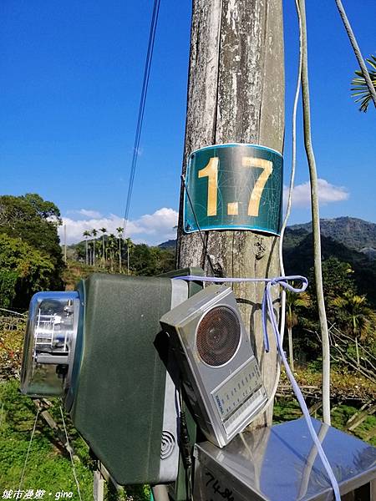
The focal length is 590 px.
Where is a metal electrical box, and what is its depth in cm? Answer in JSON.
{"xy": [112, 369], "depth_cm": 89.0}
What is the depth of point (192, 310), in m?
0.874
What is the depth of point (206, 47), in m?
1.133
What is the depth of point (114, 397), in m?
0.892
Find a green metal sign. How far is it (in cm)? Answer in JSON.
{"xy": [234, 189], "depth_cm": 106.1}
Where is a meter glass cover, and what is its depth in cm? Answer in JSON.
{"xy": [49, 343], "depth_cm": 89.9}
